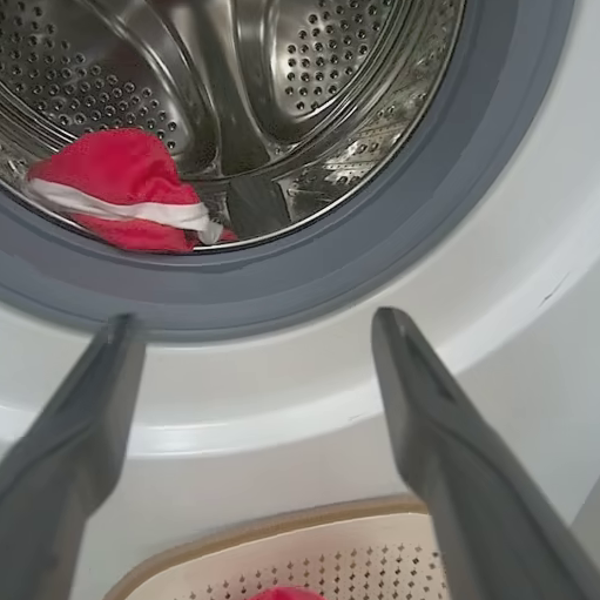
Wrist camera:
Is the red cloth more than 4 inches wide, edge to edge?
Nope
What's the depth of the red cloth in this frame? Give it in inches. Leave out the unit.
14.2
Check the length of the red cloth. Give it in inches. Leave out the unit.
4.4
